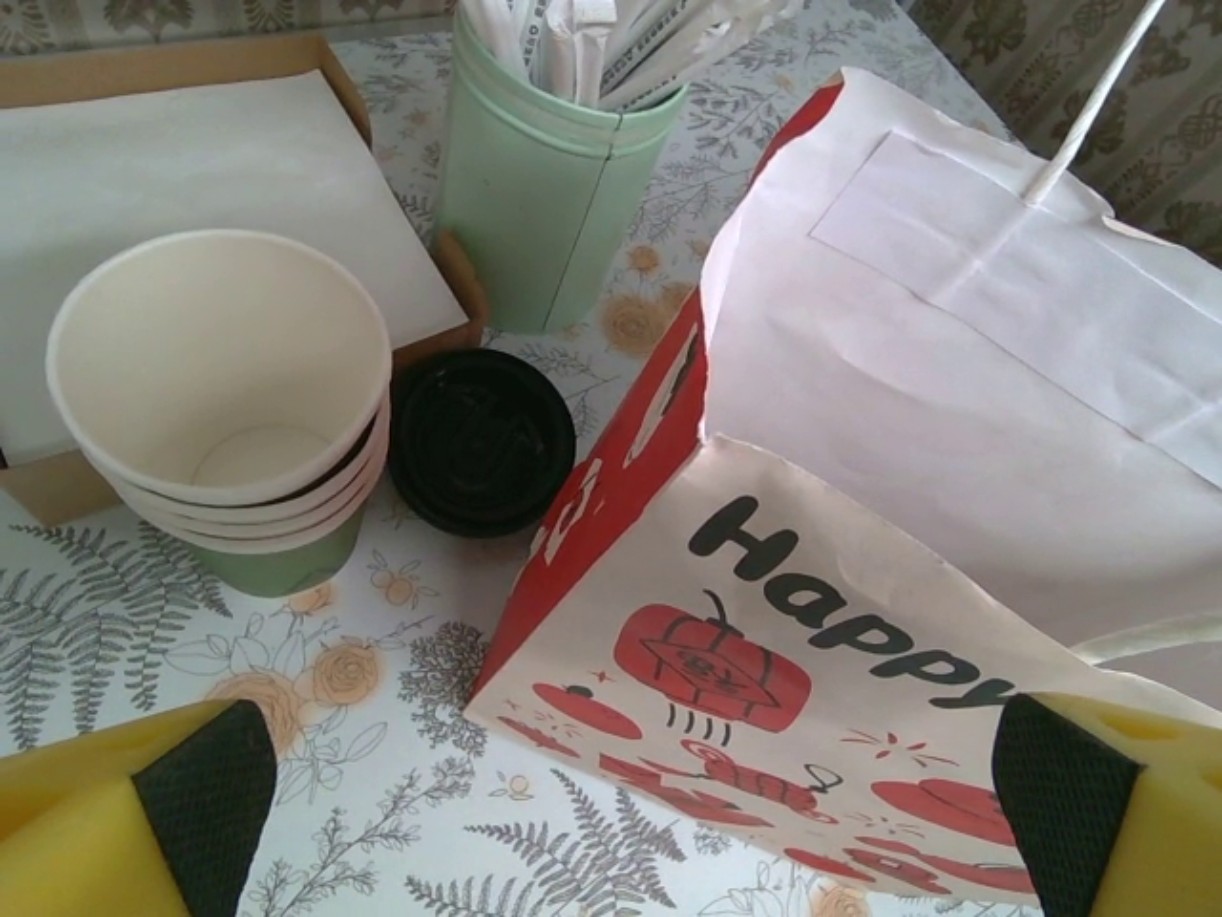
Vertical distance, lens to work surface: 353 millimetres
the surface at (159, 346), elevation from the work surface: 123 millimetres
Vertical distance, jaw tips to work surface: 259 millimetres
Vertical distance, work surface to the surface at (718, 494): 254 millimetres
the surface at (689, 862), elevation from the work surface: 0 millimetres
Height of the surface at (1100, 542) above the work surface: 168 millimetres
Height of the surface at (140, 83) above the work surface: 41 millimetres
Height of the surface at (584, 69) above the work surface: 176 millimetres
